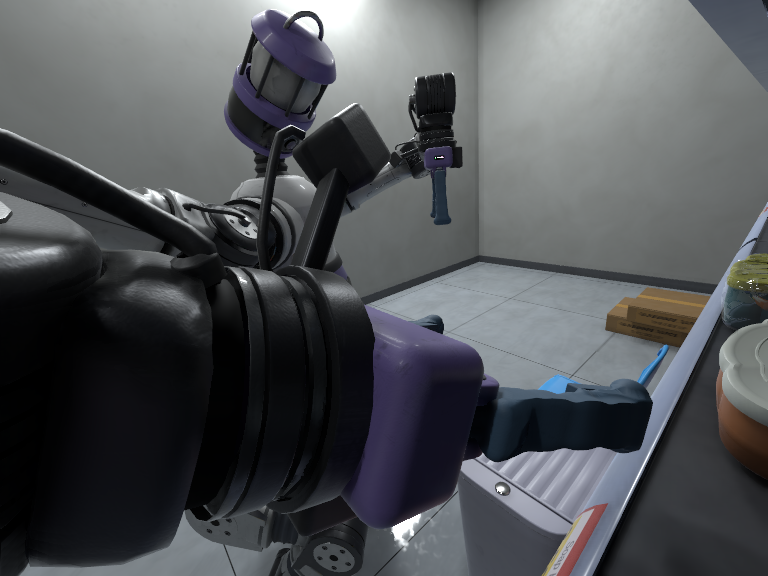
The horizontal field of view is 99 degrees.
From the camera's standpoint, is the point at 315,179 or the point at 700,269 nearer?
the point at 315,179

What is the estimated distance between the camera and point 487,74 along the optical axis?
3.296 metres

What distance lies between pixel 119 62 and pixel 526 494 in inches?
95.71

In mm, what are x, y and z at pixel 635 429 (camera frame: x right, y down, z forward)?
(102, 57, 133)

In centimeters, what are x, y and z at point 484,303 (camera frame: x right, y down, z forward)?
(82.7, 12.8, 271.5)

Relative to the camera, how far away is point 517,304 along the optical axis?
2630 mm

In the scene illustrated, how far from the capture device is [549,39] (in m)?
2.817

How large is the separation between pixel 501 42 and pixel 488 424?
13.053ft

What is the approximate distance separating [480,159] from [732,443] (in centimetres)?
385.6

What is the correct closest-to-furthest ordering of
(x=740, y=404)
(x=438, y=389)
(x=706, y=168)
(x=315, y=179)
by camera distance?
1. (x=438, y=389)
2. (x=315, y=179)
3. (x=740, y=404)
4. (x=706, y=168)

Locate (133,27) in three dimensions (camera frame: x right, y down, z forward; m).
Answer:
(-1.257, -1.307, 1.655)

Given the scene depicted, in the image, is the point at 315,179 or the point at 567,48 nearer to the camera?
the point at 315,179

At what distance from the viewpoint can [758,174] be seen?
214.3cm

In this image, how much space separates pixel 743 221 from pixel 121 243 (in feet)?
10.986

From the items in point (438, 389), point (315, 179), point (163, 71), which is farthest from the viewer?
point (163, 71)

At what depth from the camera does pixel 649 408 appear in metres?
0.135

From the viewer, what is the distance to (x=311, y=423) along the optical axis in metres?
0.073

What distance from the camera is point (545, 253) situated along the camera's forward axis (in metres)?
3.340

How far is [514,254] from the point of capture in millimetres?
3602

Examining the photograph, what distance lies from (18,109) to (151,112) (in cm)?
50.4

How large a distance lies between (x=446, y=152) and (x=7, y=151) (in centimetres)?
59.3

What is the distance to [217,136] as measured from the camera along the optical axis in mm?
1977

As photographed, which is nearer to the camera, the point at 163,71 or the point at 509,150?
the point at 163,71
